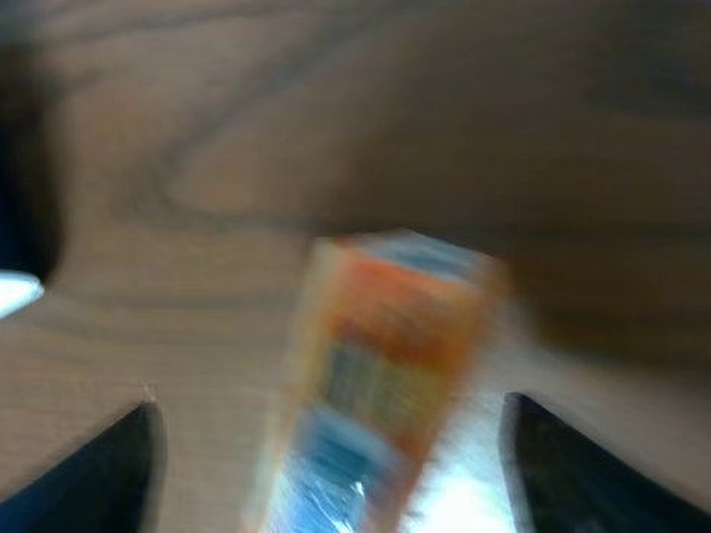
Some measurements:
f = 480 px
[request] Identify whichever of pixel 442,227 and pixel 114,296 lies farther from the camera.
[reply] pixel 114,296
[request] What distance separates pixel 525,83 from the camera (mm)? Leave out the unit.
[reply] 114
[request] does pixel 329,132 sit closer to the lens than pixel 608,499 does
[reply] No.
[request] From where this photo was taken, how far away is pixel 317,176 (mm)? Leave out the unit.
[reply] 133
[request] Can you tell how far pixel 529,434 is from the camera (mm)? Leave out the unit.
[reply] 86
